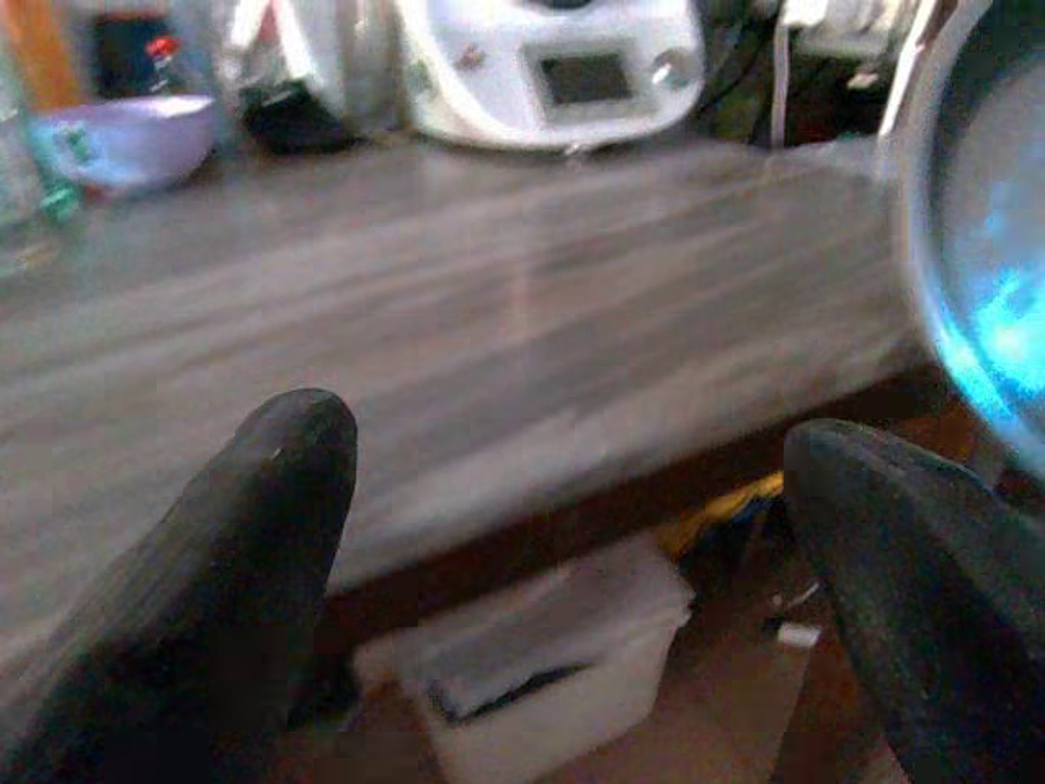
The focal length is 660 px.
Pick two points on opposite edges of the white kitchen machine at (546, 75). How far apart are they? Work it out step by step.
Physical span ≈ 30.2 cm
Opposite edges: (404, 75), (704, 75)
Span in the image = 704 - 404 = 300 px
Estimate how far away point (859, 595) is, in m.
0.080
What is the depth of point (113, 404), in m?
0.264
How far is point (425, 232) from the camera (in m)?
0.467
